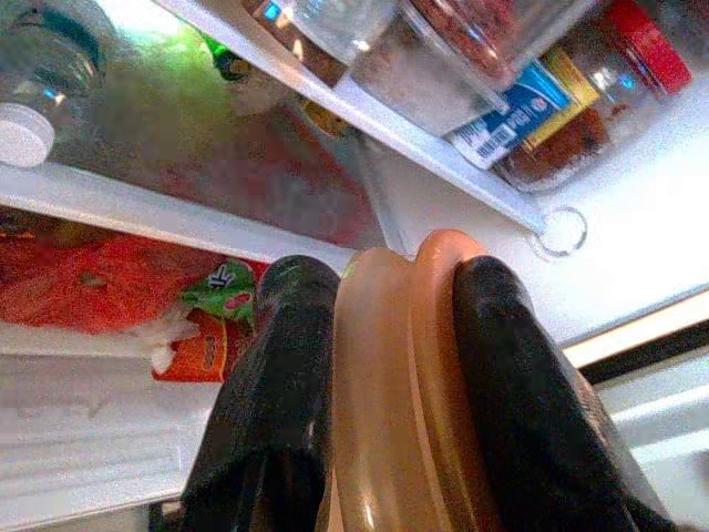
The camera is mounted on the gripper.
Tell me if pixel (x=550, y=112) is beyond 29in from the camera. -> No.
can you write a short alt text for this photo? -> a gripper with orange and black fingers reaches into a fridge with jars on the door and bags on the shelves.
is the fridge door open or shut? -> the fridge door is open.
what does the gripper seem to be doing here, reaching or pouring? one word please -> reaching
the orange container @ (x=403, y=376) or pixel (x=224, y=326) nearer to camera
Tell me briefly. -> The orange container @ (x=403, y=376) is the nearer one.
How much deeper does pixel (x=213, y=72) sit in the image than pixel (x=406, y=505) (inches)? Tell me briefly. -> Roughly 15.1in.
